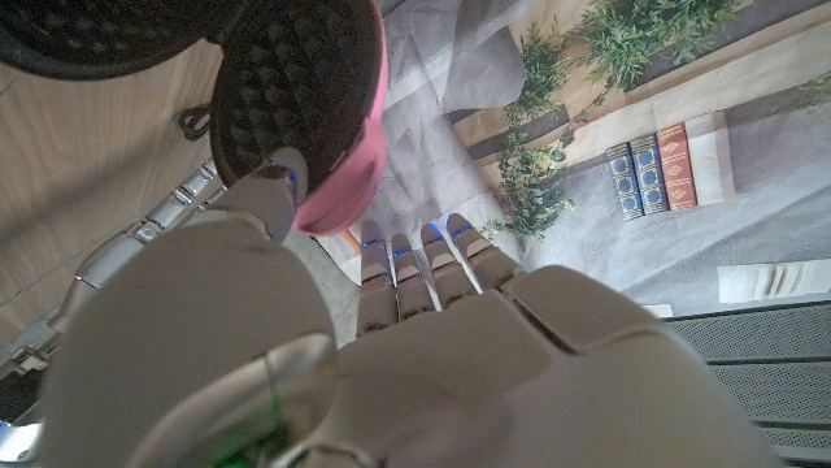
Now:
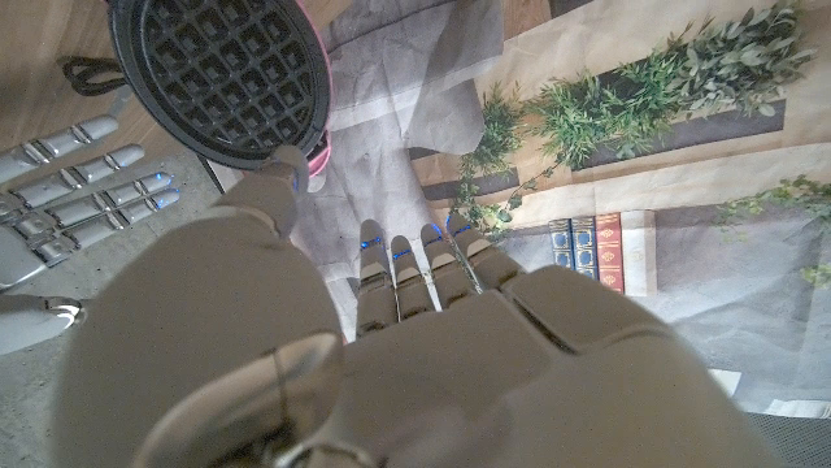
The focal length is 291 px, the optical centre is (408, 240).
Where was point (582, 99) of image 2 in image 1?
[629, 14]
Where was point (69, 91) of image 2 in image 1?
[180, 141]
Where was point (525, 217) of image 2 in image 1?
[579, 152]
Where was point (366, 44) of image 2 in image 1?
[393, 22]
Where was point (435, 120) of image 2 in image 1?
[472, 78]
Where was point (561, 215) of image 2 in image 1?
[618, 140]
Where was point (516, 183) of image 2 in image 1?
[566, 120]
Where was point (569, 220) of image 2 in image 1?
[627, 143]
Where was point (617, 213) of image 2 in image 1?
[681, 124]
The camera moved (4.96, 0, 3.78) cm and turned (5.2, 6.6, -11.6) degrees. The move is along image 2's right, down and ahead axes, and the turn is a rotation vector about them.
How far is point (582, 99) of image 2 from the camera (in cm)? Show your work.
Match in image 1: (629, 14)
Lens distortion: small, but non-square pixels can throw off triangulation
Depth by eye ≈ 38.1 cm
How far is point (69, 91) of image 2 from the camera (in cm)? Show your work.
Match in image 1: (180, 141)
Lens distortion: small, but non-square pixels can throw off triangulation
Depth by eye ≈ 30.7 cm
